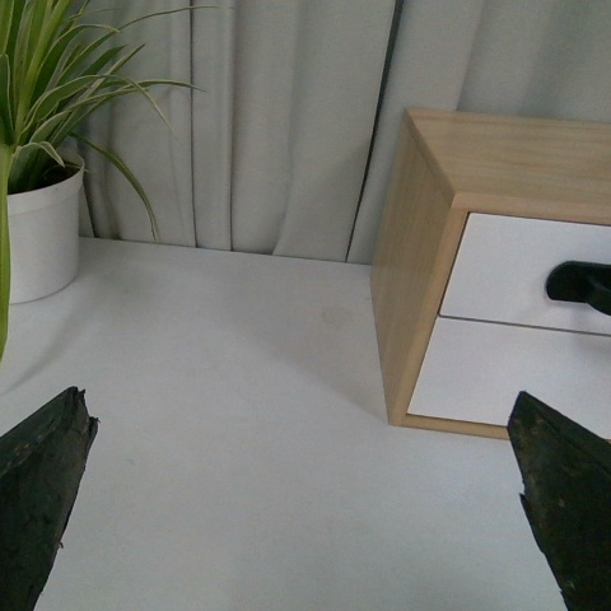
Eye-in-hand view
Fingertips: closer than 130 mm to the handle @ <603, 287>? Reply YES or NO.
NO

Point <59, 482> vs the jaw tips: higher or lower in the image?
lower

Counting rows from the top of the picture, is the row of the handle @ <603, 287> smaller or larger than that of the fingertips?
smaller

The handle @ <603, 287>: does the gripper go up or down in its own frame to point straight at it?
down

